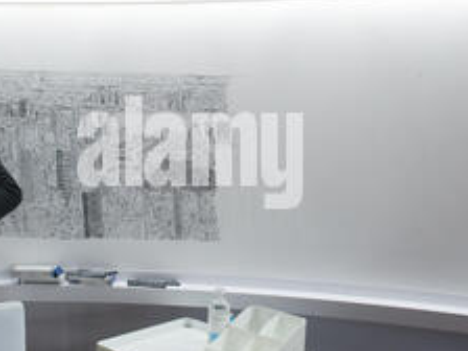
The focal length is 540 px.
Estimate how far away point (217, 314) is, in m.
1.545
